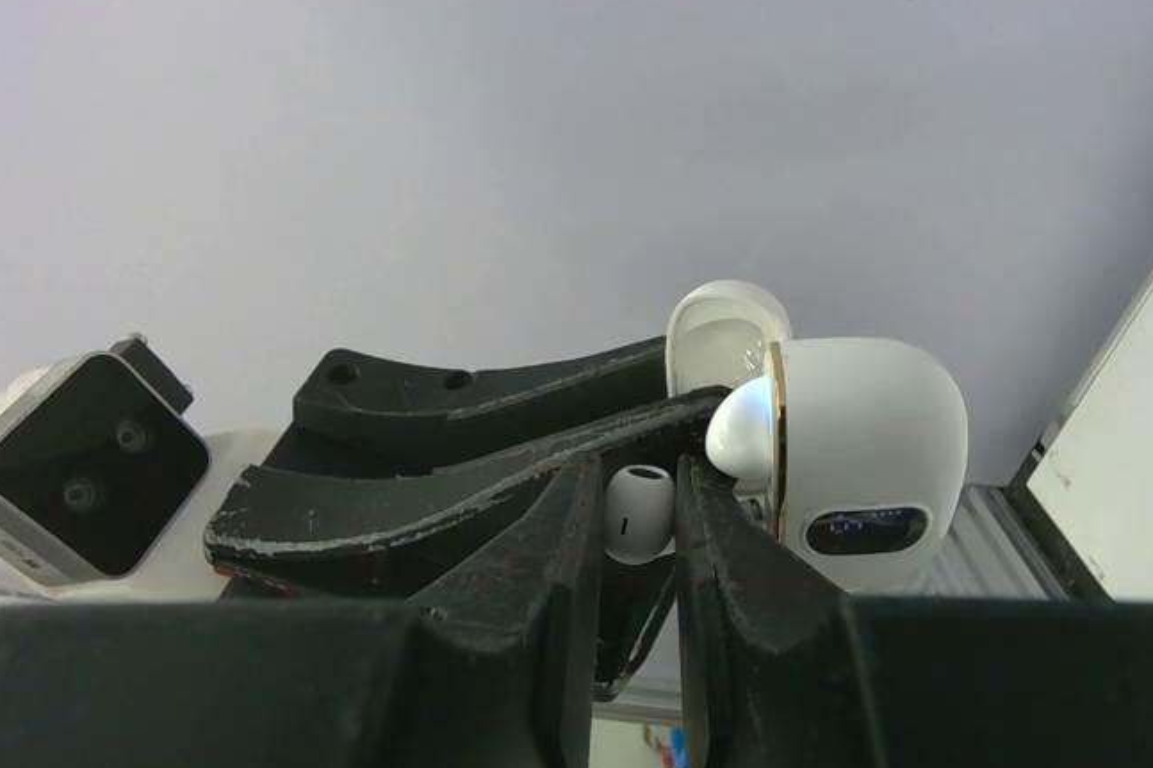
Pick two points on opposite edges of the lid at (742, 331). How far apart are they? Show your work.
Actual span: about 2.2 cm
Opposite edges: (667, 341), (789, 325)
Apparent span = sqrt((789 - 667)^2 + (341 - 325)^2) = 123 px
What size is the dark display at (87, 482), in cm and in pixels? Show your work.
Actual span: about 3.8 cm
Opposite edges: (42, 528), (165, 405)
Apparent span = sqrt((165 - 42)^2 + (528 - 405)^2) = 174 px
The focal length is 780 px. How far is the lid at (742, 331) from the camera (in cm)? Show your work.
Distance from the camera = focal length * actual span / apparent span = 780 * 2.2 / 123 = 14.0 cm
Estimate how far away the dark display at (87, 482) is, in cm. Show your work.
Distance from the camera = focal length * actual span / apparent span = 780 * 3.8 / 174 = 17.0 cm
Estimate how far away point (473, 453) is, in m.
0.189
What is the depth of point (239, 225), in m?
0.500
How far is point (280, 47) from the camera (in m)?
0.448
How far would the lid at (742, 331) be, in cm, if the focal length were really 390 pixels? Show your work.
Distance from the camera = focal length * actual span / apparent span = 390 * 2.2 / 123 = 7.0 cm
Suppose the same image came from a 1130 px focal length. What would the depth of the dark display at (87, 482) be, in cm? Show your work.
Distance from the camera = focal length * actual span / apparent span = 1130 * 3.8 / 174 = 24.7 cm
